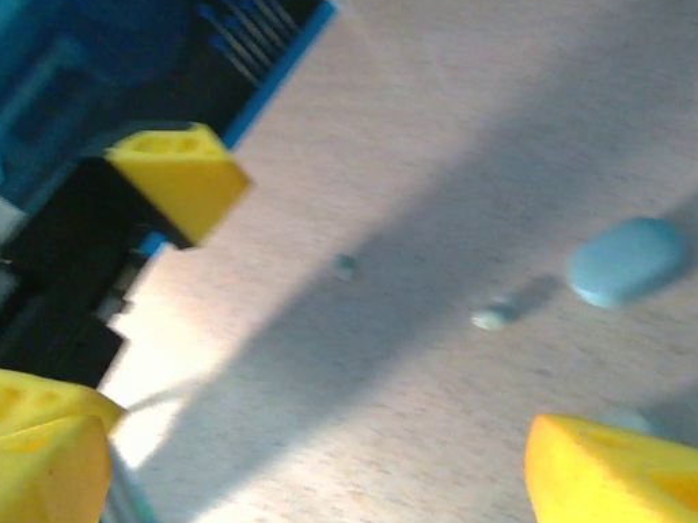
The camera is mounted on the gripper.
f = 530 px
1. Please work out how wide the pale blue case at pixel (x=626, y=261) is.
4.1 centimeters
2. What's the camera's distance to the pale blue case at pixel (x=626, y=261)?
29.2 centimeters
